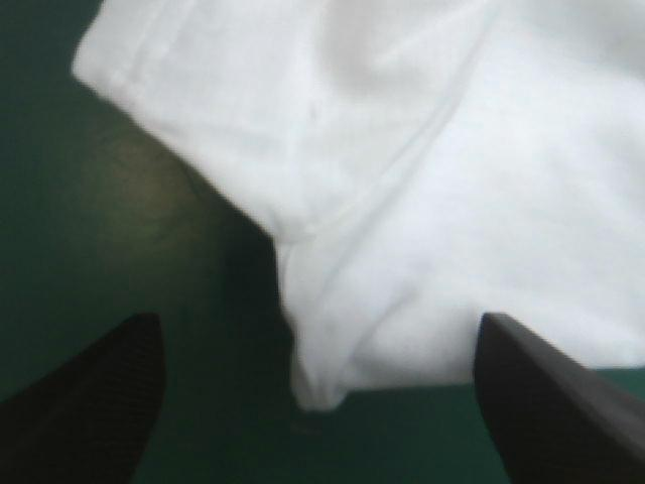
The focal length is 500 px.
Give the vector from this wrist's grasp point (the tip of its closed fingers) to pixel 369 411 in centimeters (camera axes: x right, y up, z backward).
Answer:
(1.3, -2.4, -2.4)

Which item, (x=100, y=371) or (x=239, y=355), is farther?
(x=239, y=355)

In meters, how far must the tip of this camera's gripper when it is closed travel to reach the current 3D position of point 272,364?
0.030

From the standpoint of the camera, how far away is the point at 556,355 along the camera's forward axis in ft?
0.311

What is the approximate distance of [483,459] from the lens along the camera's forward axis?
0.144 m

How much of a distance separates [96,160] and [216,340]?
59mm

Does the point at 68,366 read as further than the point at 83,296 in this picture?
No

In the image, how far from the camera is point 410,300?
0.423 feet

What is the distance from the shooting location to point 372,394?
14.2 centimetres

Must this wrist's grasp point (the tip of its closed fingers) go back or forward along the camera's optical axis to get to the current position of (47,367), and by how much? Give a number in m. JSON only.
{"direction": "forward", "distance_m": 0.030}

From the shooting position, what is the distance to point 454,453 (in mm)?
145

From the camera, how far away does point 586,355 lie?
0.434 ft

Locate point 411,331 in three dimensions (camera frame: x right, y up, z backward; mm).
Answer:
(24, -30, -130)

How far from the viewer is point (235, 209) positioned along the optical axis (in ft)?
0.438

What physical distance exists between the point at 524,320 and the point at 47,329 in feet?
0.440

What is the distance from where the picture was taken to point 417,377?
134mm

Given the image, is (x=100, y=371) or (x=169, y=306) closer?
(x=100, y=371)

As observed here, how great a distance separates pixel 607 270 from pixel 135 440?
118 millimetres

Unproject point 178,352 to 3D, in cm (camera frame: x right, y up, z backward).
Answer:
(-4.0, -3.9, -14.5)

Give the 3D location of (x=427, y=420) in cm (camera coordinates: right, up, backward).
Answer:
(3.1, -5.8, -14.3)

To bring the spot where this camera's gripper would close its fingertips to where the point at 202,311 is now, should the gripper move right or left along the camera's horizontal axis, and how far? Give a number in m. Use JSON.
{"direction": "left", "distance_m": 0.035}

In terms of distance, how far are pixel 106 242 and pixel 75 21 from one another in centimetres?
5.8

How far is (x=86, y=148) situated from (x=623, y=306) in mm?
146

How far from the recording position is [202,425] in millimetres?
151

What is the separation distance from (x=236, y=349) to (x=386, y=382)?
43 mm
